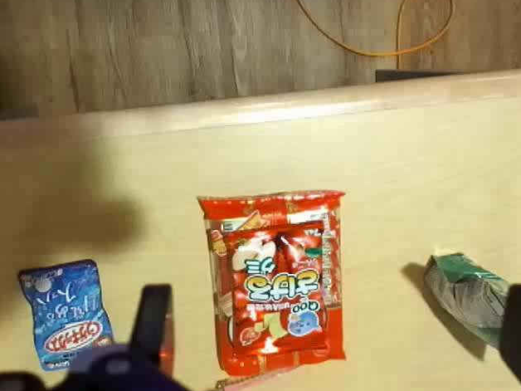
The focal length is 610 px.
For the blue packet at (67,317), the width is 8 centimetres.
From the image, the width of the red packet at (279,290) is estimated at 14 centimetres.
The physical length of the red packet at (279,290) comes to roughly 20 centimetres.
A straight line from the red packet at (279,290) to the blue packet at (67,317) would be 23 centimetres long.
